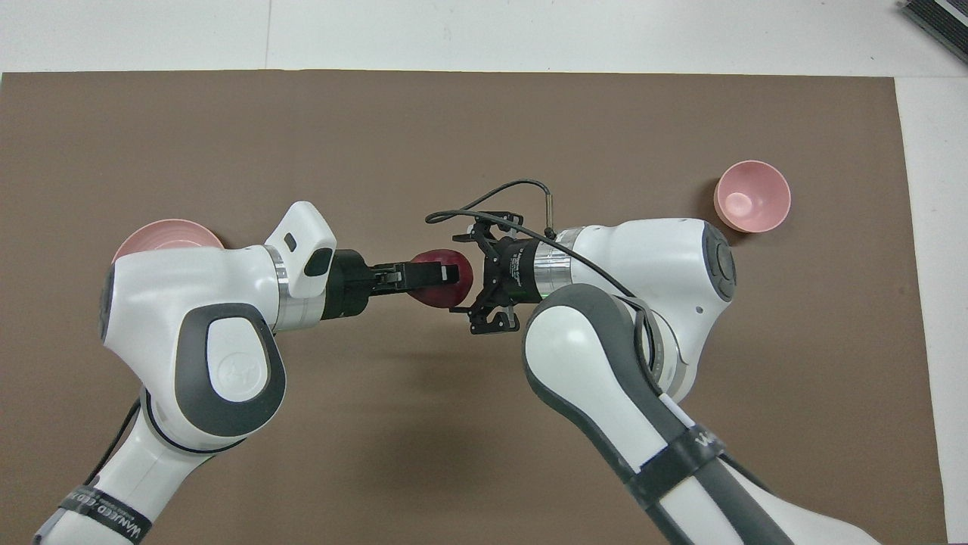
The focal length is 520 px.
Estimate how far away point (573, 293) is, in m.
0.41
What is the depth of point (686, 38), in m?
0.95
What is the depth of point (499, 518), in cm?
82.5
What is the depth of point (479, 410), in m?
0.85
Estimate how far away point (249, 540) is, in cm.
81.1
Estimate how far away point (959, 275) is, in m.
0.89
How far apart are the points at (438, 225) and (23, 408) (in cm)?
72.5
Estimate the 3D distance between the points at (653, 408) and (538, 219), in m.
0.57
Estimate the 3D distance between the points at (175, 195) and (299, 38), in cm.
35.4
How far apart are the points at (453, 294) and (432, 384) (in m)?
0.27
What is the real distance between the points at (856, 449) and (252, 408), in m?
0.92
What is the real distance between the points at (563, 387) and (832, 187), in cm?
78.4
